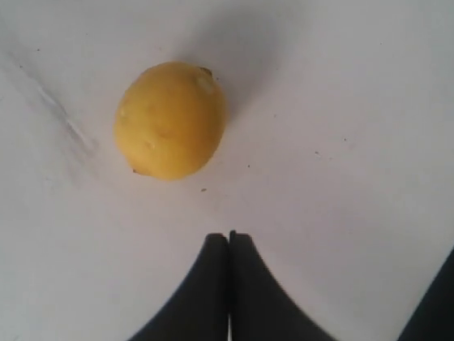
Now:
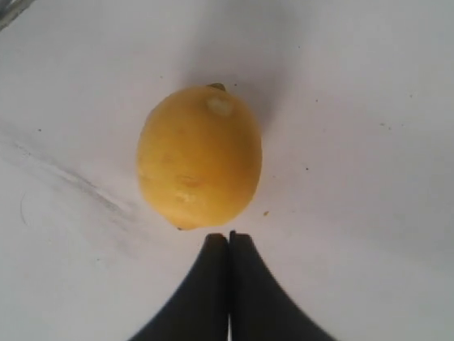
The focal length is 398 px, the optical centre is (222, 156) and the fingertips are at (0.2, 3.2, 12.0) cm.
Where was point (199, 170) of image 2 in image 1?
[173, 126]
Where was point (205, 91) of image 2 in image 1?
[197, 70]
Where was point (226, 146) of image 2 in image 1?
[200, 116]
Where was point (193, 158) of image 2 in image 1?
[171, 115]
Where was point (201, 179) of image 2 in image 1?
[171, 134]
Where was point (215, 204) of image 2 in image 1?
[174, 158]
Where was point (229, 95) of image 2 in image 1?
[213, 81]
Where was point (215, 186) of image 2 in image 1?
[180, 143]
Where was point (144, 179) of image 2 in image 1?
[124, 119]
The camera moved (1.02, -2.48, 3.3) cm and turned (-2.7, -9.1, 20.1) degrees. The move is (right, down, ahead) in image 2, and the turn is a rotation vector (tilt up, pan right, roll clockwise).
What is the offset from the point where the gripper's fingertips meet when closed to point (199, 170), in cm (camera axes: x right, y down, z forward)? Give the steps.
In image 1: (173, 126)
Lens distortion: small
With the camera's turn undone = (173, 126) rotated by (2.7, 9.1, -20.1) degrees = (225, 115)
Disparity in y = 115 - 170 = -55 px
Pixels from centre = 115 - 156 = -41 px
Depth = (focal length * move down - pixels from centre * move ahead) / disparity = (398 * (-2.48) - (-41) * 3.3) / (-55) = (-987.04 - (-135.3)) / (-55) = -851.74 / (-55) = 15.5 cm
Right of the camera = (x - centre x) * depth / focal length = (199 - 222) * 15.5 / 398 = -0.9 cm
Down from the camera = (y - centre y) * depth / focal length = (170 - 156) * 15.5 / 398 = 0.5 cm
From the fingertips = (right, down, depth) - fingertips = (-0.9, 0.5, 15.5) - (0.2, 3.2, 12.0) = (-1.1, -2.7, 3.5) cm
Between the fingers? no
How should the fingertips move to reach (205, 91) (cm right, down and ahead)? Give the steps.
In image 1: (197, 70)
Lens distortion: small
With the camera's turn undone = (197, 70) rotated by (2.7, 9.1, -20.1) degrees = (228, 54)
Disparity in y = 54 - 91 = -37 px
Pixels from centre = 54 - 156 = -102 px
Depth = (focal length * move down - pixels from centre * move ahead) / disparity = (398 * (-2.48) - (-102) * 3.3) / (-37) = (-987.04 - (-336.6)) / (-37) = -650.44 / (-37) = 17.6 cm
Right of the camera = (x - centre x) * depth / focal length = (205 - 222) * 17.6 / 398 = -0.8 cm
Down from the camera = (y - centre y) * depth / focal length = (91 - 156) * 17.6 / 398 = -2.9 cm
From the fingertips = (right, down, depth) - fingertips = (-0.8, -2.9, 17.6) - (0.2, 3.2, 12.0) = (-1.0, -6.1, 5.6) cm
Between the fingers? no
